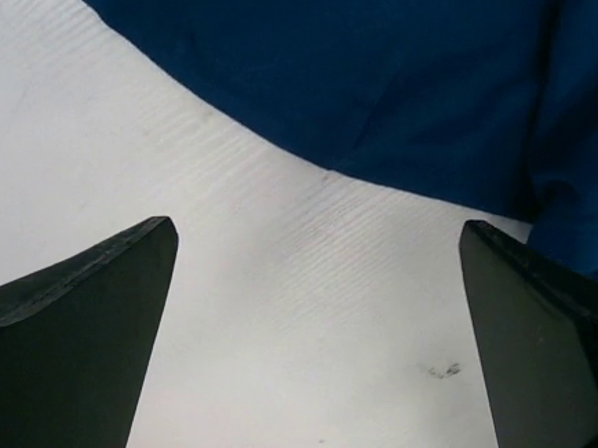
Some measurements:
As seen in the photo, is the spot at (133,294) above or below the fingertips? below
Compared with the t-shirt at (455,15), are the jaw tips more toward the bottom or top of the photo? bottom
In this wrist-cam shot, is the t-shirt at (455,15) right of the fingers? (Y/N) Y
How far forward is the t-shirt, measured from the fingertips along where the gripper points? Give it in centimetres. 10.8 cm
